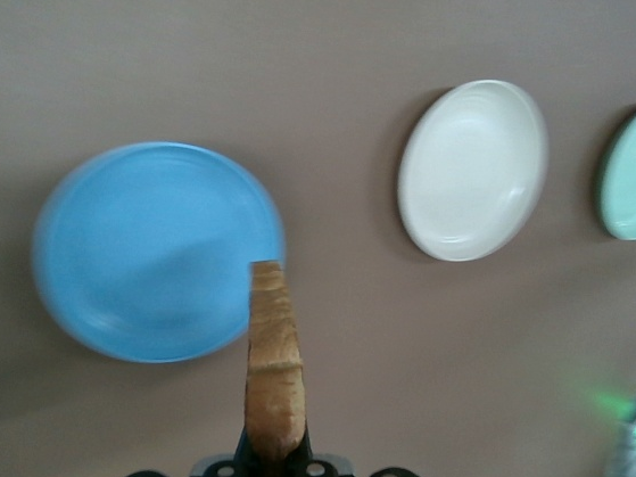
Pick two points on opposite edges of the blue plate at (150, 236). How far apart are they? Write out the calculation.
True size ≈ 19.9 cm
Opposite edges: (100, 352), (206, 150)
Size in the image = √((206 - 100)² + (352 - 150)²) = 228 px
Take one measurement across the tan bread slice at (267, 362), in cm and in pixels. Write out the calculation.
True size ≈ 1.6 cm
Opposite edges: (248, 362), (300, 362)
Size in the image = 300 - 248 = 52 px
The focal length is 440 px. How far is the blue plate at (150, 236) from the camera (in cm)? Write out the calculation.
Depth = focal length · true size / size in the image = 440 · 19.9 / 228 = 38.4 cm
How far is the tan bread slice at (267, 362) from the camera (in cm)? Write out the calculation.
Depth = focal length · true size / size in the image = 440 · 1.6 / 52 = 13.5 cm
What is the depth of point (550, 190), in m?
0.583
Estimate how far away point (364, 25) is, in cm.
40.9
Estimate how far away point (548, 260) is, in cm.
62.8
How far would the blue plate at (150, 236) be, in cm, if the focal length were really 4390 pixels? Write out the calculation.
Depth = focal length · true size / size in the image = 4390 · 19.9 / 228 = 383.2 cm
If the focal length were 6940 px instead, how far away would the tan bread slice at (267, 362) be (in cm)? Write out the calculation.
Depth = focal length · true size / size in the image = 6940 · 1.6 / 52 = 213.5 cm
